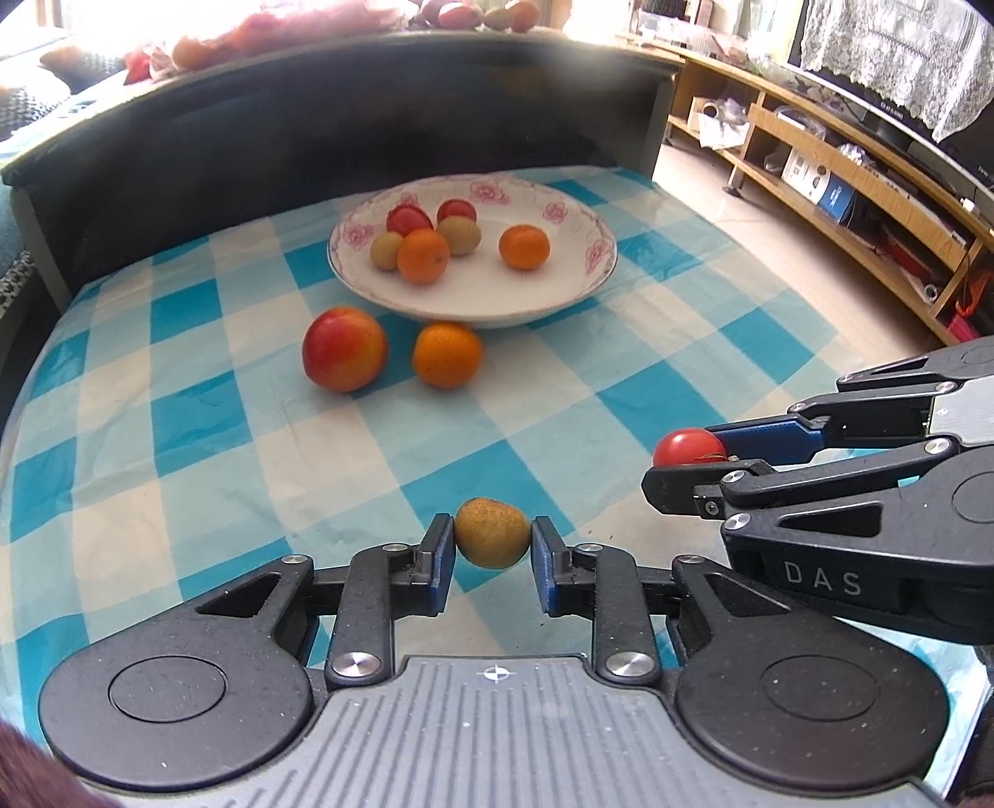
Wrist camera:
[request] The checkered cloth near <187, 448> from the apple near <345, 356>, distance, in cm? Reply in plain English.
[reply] Straight-line distance, the checkered cloth near <187, 448> to the apple near <345, 356>: 9.6 centimeters.
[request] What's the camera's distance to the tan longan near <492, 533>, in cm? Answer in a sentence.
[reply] Along the camera's viewing axis, the tan longan near <492, 533> is 14.1 centimeters out.
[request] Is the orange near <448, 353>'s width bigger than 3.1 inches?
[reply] No
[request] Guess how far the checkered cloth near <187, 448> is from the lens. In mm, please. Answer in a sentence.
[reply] Along the camera's viewing axis, the checkered cloth near <187, 448> is 195 millimeters out.
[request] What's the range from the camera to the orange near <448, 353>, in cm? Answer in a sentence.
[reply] The range from the camera to the orange near <448, 353> is 21.8 centimeters.
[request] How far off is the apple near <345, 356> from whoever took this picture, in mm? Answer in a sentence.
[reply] From the lens, the apple near <345, 356> is about 207 millimeters away.
